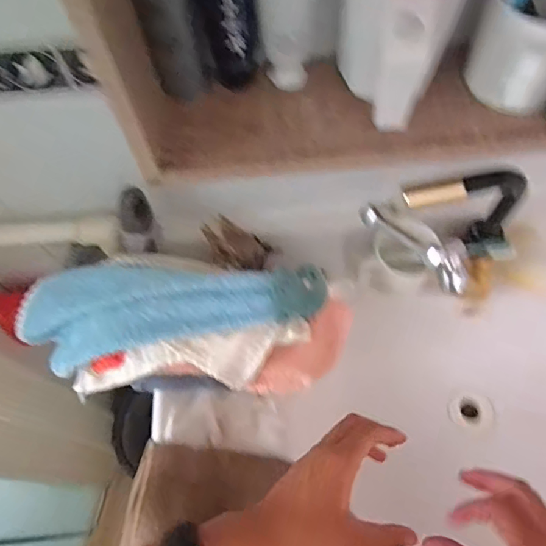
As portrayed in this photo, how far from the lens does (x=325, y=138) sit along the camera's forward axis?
14.17 inches

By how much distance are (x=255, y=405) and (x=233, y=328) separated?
4.26 inches

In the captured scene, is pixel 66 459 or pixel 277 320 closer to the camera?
pixel 277 320

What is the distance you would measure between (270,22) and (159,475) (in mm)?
426

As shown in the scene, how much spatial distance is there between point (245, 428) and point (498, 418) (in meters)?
0.361

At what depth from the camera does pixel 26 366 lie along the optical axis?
82.1 cm

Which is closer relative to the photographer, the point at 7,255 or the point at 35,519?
the point at 7,255

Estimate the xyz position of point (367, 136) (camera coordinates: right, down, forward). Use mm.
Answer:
(73, -105, 363)

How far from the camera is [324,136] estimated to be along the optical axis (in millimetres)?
360

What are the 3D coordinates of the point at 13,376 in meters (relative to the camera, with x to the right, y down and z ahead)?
(-0.422, 0.167, 0.806)

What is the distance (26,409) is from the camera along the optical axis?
84.4cm

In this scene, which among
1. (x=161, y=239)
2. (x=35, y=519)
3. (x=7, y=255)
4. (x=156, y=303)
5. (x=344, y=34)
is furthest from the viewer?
(x=35, y=519)

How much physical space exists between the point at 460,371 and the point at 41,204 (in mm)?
649

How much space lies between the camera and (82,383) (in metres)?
0.546

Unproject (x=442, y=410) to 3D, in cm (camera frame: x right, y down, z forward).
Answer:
(22.9, 18.4, 68.0)

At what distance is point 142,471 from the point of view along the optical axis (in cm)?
50.9

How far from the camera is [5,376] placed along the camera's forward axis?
2.604ft

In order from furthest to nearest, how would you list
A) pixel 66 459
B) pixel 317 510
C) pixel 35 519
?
pixel 66 459 > pixel 35 519 > pixel 317 510

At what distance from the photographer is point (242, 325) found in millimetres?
528

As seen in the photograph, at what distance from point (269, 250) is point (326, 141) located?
25.5 cm

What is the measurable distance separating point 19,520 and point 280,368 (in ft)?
1.911

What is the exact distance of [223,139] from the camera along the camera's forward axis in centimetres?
36.0

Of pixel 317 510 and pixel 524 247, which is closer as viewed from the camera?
pixel 317 510
